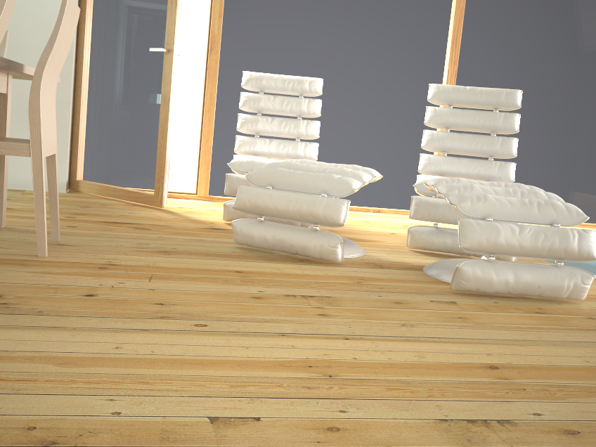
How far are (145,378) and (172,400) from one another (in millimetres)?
127

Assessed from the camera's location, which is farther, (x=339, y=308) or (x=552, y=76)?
(x=552, y=76)

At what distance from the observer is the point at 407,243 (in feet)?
11.1

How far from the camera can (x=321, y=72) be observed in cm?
474

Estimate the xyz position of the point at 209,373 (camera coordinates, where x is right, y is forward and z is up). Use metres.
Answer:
(-0.21, 1.46, -0.35)

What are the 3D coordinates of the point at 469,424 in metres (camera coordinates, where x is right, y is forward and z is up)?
(0.36, 1.34, -0.42)

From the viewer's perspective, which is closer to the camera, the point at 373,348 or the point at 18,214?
the point at 373,348

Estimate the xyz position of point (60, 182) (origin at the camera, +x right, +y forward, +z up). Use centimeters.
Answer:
(-167, 433, 29)

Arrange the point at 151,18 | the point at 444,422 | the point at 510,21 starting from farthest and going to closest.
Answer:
the point at 510,21 > the point at 151,18 > the point at 444,422

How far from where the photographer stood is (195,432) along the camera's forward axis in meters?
1.18

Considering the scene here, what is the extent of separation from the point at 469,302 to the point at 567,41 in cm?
362

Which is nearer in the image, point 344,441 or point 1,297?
point 344,441

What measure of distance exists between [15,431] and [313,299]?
1.23m

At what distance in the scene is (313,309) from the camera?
2.08 metres

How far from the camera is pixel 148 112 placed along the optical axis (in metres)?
4.00

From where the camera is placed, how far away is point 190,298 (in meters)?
2.06

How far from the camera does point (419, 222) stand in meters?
4.65

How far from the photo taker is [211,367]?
4.91 feet

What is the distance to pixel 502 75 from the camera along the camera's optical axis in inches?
199

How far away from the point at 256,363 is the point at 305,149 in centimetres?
278

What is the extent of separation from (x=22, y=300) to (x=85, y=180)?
8.75ft

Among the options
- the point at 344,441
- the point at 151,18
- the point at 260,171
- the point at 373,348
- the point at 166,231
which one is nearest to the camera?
the point at 344,441

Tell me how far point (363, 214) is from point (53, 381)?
3.63 m
